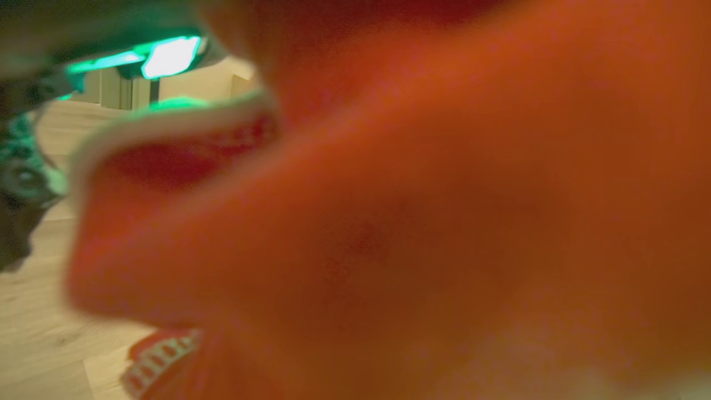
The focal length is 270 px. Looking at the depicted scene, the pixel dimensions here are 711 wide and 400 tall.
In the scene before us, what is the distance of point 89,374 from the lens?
482 mm

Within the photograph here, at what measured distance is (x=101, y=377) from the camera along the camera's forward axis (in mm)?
484

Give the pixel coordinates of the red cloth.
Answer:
(417, 223)
